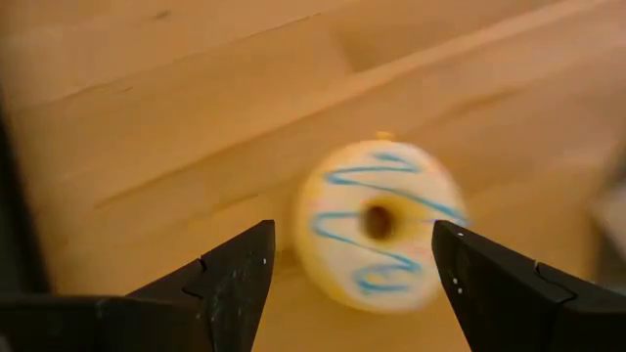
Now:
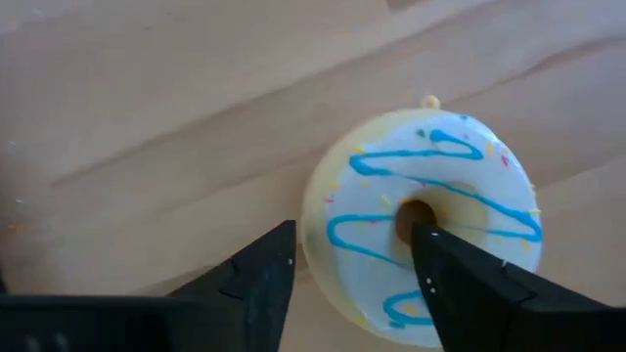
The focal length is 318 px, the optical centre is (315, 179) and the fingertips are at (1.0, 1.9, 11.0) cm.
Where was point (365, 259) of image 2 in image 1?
[340, 245]
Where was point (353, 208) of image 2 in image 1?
[330, 209]
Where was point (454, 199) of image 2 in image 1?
[401, 201]
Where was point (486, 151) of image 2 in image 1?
[421, 166]
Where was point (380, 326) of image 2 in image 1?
[354, 295]
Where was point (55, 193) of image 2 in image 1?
[97, 213]
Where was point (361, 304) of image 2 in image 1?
[338, 279]
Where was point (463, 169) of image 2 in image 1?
[405, 179]
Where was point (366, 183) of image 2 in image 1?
[338, 190]
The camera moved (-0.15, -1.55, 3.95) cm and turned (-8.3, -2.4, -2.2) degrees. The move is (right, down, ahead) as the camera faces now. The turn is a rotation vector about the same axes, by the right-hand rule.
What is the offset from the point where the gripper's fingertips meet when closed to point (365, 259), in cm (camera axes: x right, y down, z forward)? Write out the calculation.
Match in image 1: (340, 245)
Lens distortion: small
Corrected for the turn = (340, 245) rotated by (8.3, 2.4, 2.2) degrees = (351, 199)
Shift in y = 199 - 259 = -60 px
Pixels from centre = 199 - 179 = 20 px
Depth = (focal length * move down - pixels from centre * move ahead) / shift = (318 * (-1.55) - 20 * 3.95) / (-60) = (-492.9 - 79) / (-60) = -571.9 / (-60) = 9.5 cm
Right of the camera = (x - centre x) * depth / focal length = (365 - 315) * 9.5 / 318 = 1.5 cm
Down from the camera = (y - centre y) * depth / focal length = (259 - 179) * 9.5 / 318 = 2.4 cm
From the fingertips = (right, down, depth) - fingertips = (1.5, 2.4, 9.5) - (1.0, 1.9, 11.0) = (0.5, 0.5, -1.5) cm
Between the fingers? yes
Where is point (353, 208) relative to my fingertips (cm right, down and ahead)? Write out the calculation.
Match in image 1: (330, 209)
Lens distortion: small
Corrected for the turn = (330, 209) rotated by (8.3, 2.4, 2.2) degrees = (343, 164)
Shift in y = 164 - 208 = -44 px
Pixels from centre = 164 - 179 = -15 px
Depth = (focal length * move down - pixels from centre * move ahead) / shift = (318 * (-1.55) - (-15) * 3.95) / (-44) = (-492.9 - (-59.25)) / (-44) = -433.65 / (-44) = 9.9 cm
Right of the camera = (x - centre x) * depth / focal length = (353 - 315) * 9.9 / 318 = 1.2 cm
Down from the camera = (y - centre y) * depth / focal length = (208 - 179) * 9.9 / 318 = 0.9 cm
From the fingertips = (right, down, depth) - fingertips = (1.2, 0.9, 9.9) - (1.0, 1.9, 11.0) = (0.2, -1.0, -1.1) cm
Between the fingers? maybe
